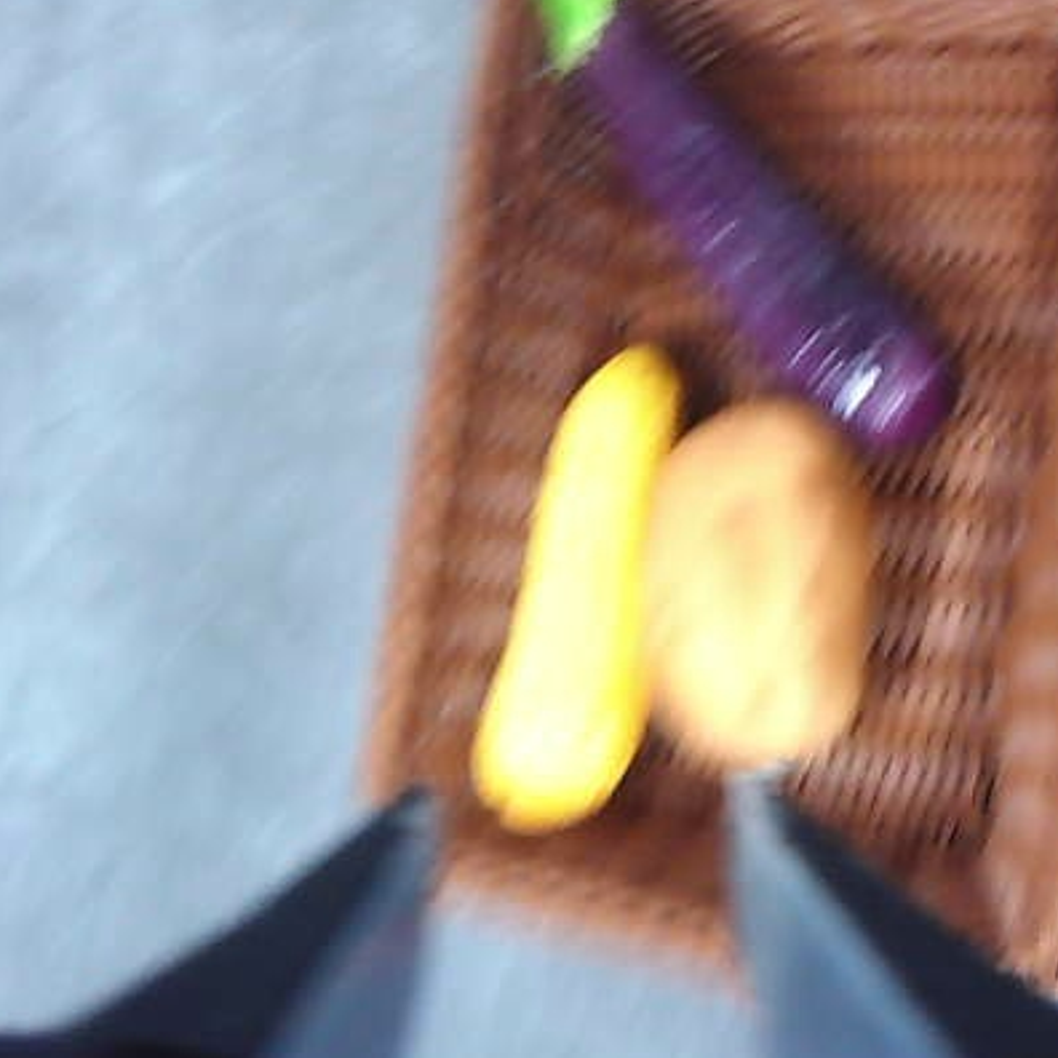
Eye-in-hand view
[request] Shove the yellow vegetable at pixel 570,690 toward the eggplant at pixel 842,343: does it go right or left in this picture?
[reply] right
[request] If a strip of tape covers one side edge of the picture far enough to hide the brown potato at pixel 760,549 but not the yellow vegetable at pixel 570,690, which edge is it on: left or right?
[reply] right
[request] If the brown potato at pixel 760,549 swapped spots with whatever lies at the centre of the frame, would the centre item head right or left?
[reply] right
